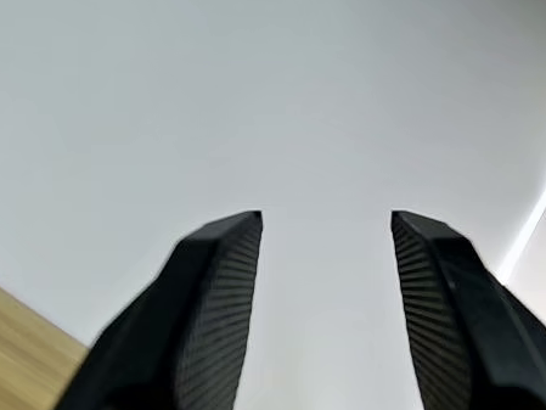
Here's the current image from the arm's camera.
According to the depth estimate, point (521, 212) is seventy-eight centimetres from the camera.
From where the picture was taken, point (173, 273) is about seven centimetres away.
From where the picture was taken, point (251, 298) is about nine centimetres away.
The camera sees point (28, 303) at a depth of fifty-two centimetres.
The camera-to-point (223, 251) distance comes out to seven centimetres.
